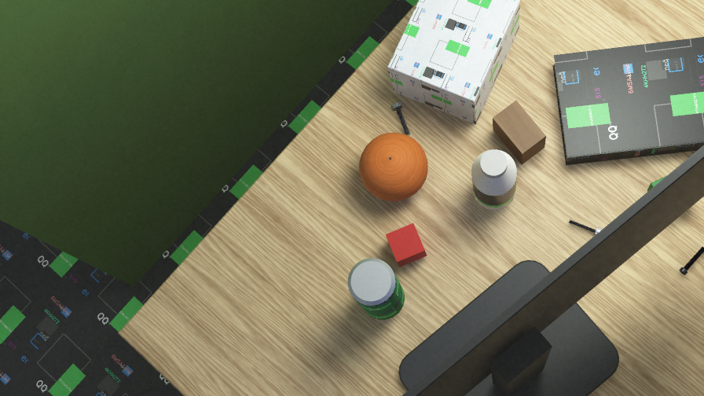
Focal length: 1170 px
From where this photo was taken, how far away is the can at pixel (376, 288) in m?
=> It's 1.29 meters away.
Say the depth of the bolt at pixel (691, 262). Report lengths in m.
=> Its depth is about 1.38 meters.
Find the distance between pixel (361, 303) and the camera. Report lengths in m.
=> It's roughly 1.29 meters from the lens.
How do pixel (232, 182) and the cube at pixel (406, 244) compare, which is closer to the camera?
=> The cube at pixel (406, 244) sits closer.
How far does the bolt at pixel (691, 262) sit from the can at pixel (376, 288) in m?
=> Straight line: 0.38 meters.
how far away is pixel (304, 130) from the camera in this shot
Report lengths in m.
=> Roughly 1.48 meters.
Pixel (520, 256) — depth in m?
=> Close to 1.41 meters.
